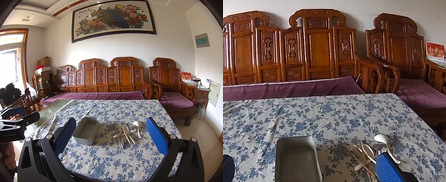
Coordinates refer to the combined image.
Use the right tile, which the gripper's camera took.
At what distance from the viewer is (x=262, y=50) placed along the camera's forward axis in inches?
57.52

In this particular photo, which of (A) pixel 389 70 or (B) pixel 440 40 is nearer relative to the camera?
(A) pixel 389 70

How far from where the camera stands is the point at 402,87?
1401 millimetres

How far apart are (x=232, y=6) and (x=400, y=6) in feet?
5.54

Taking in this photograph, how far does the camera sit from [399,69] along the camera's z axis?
5.607 ft

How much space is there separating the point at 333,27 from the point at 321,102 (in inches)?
35.33

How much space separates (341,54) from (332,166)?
4.047 ft

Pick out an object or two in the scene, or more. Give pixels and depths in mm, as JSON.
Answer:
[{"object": "empty grey metal tray", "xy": [298, 167], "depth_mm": 489}]

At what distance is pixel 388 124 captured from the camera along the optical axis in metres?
0.75

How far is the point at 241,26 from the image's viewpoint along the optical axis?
1.38 meters

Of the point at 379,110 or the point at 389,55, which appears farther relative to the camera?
the point at 389,55

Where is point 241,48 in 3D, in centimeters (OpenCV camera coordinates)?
(-83.8, -41.2, 142.1)

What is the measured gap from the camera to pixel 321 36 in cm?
153.8

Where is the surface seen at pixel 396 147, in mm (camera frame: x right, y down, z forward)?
(239, 203, 598)

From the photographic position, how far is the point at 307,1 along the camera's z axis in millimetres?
1474

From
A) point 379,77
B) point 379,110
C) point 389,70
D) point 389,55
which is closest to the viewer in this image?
point 379,110

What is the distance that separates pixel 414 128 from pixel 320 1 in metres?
1.35

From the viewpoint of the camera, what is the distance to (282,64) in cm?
151.0
